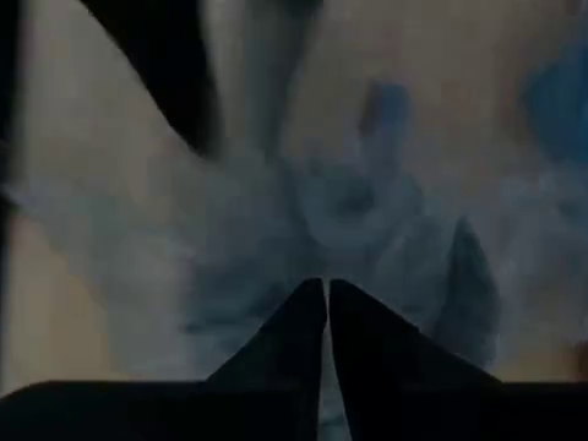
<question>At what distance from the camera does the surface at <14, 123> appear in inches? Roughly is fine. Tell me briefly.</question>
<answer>From where the picture was taken, the surface at <14, 123> is about 8 in away.</answer>
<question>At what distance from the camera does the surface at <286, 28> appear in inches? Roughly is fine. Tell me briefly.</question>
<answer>From where the picture was taken, the surface at <286, 28> is about 8 in away.</answer>
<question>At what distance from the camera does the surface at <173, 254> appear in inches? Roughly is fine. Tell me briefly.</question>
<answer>From where the picture was taken, the surface at <173, 254> is about 8 in away.</answer>
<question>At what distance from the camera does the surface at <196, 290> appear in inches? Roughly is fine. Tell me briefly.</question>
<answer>From where the picture was taken, the surface at <196, 290> is about 8 in away.</answer>
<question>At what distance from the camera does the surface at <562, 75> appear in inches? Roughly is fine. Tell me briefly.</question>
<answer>From where the picture was taken, the surface at <562, 75> is about 8 in away.</answer>
